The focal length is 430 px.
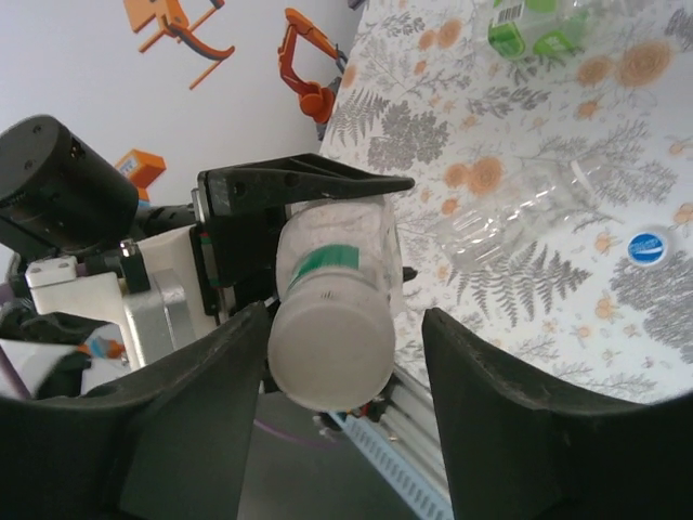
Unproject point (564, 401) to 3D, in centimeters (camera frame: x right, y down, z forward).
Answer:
(3.4, 2.3, 6.7)

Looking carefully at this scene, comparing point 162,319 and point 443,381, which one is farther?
point 162,319

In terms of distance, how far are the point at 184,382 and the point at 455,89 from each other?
547 mm

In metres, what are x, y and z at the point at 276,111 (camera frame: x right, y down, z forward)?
(-0.131, -0.269, 0.776)

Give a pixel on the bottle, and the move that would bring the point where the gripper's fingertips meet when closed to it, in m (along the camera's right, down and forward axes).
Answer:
(336, 244), offset (-0.004, -0.025, 0.031)

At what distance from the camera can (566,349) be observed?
38.9cm

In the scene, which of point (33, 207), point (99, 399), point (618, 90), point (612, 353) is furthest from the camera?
point (618, 90)

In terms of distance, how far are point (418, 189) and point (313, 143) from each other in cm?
34.6

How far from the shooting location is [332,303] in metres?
0.12

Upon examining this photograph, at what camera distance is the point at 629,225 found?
364mm

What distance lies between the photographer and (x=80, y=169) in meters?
0.22

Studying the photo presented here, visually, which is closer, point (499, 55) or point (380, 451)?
point (499, 55)

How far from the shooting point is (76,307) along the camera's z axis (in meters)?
0.16

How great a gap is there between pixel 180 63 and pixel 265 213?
541mm

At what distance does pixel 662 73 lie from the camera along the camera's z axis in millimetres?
362

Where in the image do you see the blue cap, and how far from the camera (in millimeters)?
(650, 247), 336 millimeters

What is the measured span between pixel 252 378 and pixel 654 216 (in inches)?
14.52

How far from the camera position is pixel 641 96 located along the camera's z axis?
0.37 metres

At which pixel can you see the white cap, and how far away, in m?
(330, 352), 0.128 m

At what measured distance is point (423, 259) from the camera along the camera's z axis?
1.775ft
